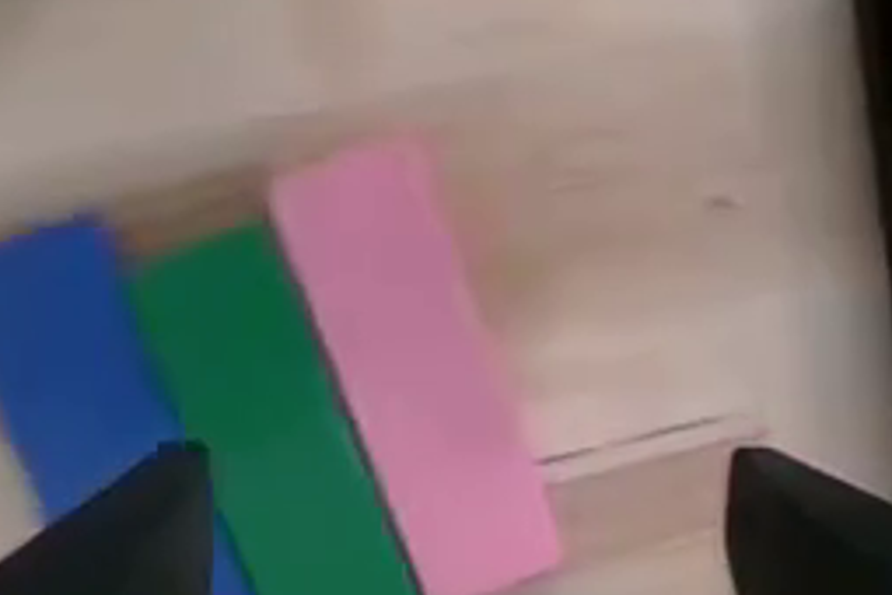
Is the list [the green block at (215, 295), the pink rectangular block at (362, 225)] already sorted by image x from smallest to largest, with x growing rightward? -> yes
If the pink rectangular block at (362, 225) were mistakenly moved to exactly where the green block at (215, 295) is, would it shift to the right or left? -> left
